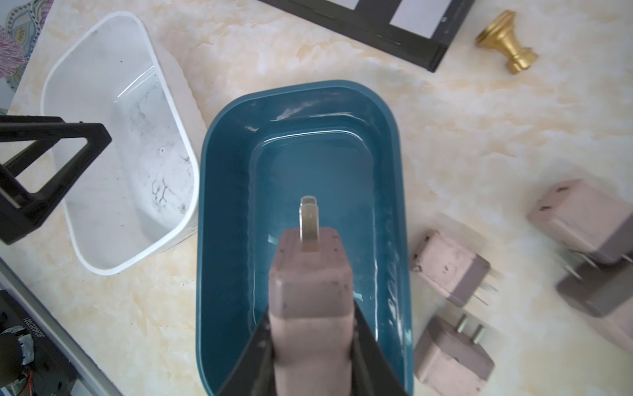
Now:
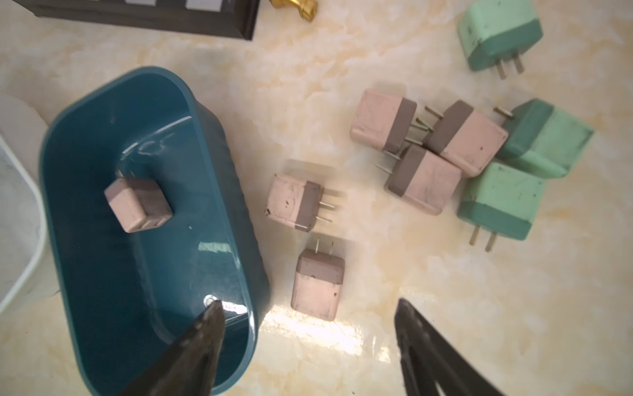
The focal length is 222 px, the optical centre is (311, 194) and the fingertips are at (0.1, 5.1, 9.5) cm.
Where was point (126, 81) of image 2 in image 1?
[322, 88]
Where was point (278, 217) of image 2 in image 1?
[430, 279]
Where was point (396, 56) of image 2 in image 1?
[615, 146]
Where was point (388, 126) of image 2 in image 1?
[604, 233]
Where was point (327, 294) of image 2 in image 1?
[468, 384]
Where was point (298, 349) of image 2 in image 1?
out of view
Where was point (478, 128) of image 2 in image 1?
out of view
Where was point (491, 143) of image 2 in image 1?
out of view
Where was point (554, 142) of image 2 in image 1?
out of view
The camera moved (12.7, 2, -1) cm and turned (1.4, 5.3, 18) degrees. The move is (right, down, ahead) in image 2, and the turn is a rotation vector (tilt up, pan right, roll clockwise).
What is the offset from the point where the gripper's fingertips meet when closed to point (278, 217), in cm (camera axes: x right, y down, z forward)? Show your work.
In image 1: (430, 279)
Lens distortion: small
Corrected for the turn = (430, 279) rotated by (-1.4, -5.3, -18) degrees = (426, 245)
Parallax in x = 426 - 278 = 148 px
Pixels from centre = 426 - 311 = 115 px
Depth = (focal length · move right - pixels from centre · move ahead) / parallax = (222 · 12.7 - 115 · (-1)) / 148 = (2819.4 - (-115)) / 148 = 2934.4 / 148 = 19.8 cm
Right of the camera ≈ -3.0 cm
Down from the camera ≈ 1.9 cm
From the fingertips = (right, down, depth) - fingertips = (-3.0, 1.9, 19.8) - (0.1, 5.1, 9.5) = (-3.1, -3.2, 10.3) cm
Would the fingertips close on that exact spot? no
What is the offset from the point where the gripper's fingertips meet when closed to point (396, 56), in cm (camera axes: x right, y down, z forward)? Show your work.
In image 1: (615, 146)
Lens distortion: small
Corrected for the turn = (615, 146) rotated by (-1.4, -5.3, -18) degrees = (536, 78)
Parallax in x = 536 - 396 = 140 px
Pixels from centre = 536 - 311 = 225 px
Depth = (focal length · move right - pixels from centre · move ahead) / parallax = (222 · 12.7 - 225 · (-1)) / 140 = (2819.4 - (-225)) / 140 = 3044.4 / 140 = 21.7 cm
Right of the camera ≈ 8.3 cm
Down from the camera ≈ -12.6 cm
From the fingertips = (right, down, depth) - fingertips = (8.3, -12.6, 21.7) - (0.1, 5.1, 9.5) = (8.2, -17.7, 12.2) cm
Would the fingertips close on that exact spot? no
